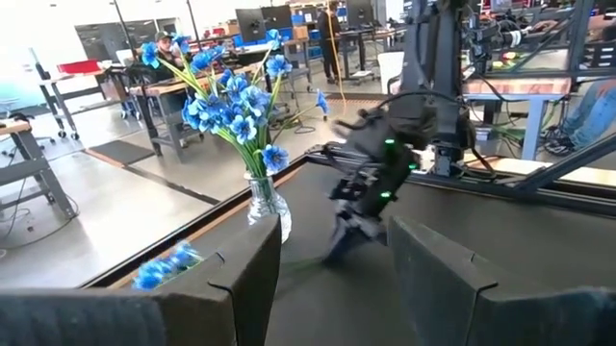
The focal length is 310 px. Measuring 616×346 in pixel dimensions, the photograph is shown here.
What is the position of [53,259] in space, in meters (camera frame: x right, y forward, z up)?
(-1.925, 2.310, -0.625)

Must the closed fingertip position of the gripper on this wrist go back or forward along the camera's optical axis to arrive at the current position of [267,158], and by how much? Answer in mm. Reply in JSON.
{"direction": "forward", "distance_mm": 266}

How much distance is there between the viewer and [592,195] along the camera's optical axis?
53.2 cm

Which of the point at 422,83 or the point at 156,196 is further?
the point at 156,196

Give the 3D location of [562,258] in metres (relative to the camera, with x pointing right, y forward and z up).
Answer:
(0.354, 0.432, -0.116)

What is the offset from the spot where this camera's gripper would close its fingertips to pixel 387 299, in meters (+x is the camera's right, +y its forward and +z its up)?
(0.092, 0.301, -0.145)

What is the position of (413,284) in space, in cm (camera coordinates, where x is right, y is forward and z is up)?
(2.8, 8.6, -3.0)

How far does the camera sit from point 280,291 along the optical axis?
17.74 inches

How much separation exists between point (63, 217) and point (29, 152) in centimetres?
64.2

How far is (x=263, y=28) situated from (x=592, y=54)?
161.81 inches

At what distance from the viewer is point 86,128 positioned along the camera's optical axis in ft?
16.20

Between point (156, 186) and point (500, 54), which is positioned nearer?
point (500, 54)

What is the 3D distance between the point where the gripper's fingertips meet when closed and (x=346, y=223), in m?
0.36

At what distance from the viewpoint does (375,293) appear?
1.389ft

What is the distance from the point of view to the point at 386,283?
1.432ft

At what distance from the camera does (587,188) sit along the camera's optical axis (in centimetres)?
53.7

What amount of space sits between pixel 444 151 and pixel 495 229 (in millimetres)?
184

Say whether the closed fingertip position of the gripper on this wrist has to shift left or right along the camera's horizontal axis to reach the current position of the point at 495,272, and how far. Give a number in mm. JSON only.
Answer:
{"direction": "right", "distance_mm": 29}

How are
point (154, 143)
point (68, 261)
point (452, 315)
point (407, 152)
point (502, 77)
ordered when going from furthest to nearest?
1. point (154, 143)
2. point (68, 261)
3. point (502, 77)
4. point (407, 152)
5. point (452, 315)

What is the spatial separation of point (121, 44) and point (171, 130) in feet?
5.39

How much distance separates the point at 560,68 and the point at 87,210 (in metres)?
3.72

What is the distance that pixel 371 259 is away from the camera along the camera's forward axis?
0.48 m

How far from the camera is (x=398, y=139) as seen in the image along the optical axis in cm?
44.7

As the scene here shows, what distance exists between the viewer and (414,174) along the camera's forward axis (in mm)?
682

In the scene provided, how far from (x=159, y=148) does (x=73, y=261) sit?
222.9 cm

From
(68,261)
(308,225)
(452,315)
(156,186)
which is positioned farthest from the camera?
(156,186)

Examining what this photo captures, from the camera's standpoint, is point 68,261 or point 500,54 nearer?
point 500,54
